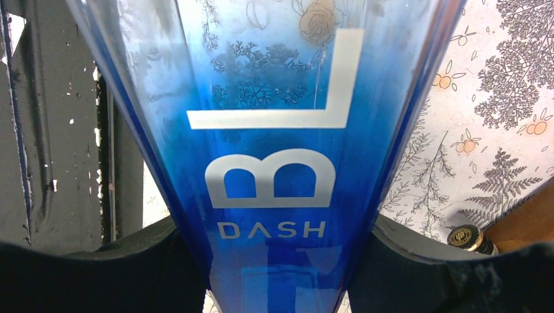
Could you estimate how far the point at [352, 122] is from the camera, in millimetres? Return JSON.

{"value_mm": 62}

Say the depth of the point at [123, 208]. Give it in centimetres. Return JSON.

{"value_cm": 24.7}

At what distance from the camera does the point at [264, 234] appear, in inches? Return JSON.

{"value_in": 3.3}

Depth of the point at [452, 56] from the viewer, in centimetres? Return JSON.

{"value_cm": 21.5}

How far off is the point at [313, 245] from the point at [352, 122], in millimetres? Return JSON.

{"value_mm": 44}

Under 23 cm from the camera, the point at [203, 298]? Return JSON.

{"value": true}

